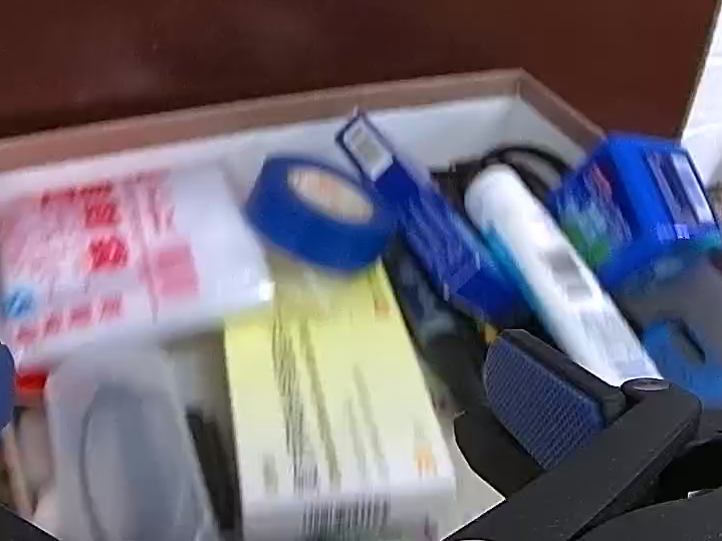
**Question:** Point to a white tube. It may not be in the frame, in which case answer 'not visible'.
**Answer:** [548, 265]

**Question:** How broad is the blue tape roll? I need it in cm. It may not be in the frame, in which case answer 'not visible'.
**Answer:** 5.5 centimetres

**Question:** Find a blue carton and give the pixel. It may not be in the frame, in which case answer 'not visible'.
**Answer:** [435, 224]

